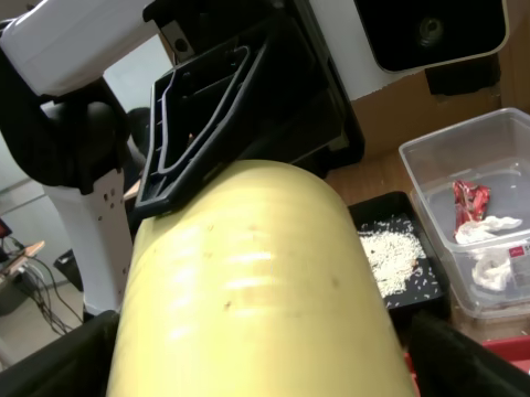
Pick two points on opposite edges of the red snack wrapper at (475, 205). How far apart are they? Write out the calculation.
True size ~ 4.2 cm
Edges: (457, 206), (486, 205)
Apparent size = sqrt((486 - 457)**2 + (206 - 205)**2) = 29 px
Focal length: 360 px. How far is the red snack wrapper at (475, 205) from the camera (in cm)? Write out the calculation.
Depth = focal length * true size / apparent size = 360 * 4.2 / 29 = 52.1 cm
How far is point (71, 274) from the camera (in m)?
2.847
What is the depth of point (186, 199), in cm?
8.9
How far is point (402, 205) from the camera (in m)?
0.627
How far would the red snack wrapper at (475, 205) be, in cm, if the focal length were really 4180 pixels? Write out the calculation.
Depth = focal length * true size / apparent size = 4180 * 4.2 / 29 = 605.4 cm
